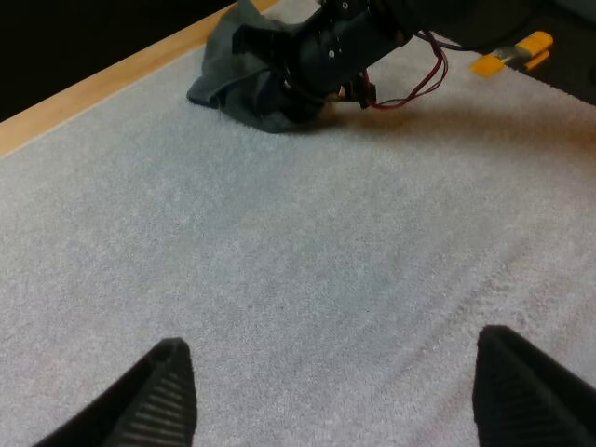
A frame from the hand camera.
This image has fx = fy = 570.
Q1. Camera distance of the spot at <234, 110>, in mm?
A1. 603 mm

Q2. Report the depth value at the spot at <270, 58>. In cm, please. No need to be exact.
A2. 50 cm

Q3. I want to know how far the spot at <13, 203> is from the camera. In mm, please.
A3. 526 mm

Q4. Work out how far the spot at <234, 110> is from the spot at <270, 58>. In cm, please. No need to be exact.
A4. 11 cm

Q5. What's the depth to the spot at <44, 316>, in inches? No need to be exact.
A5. 18 in

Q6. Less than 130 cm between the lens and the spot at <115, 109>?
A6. Yes

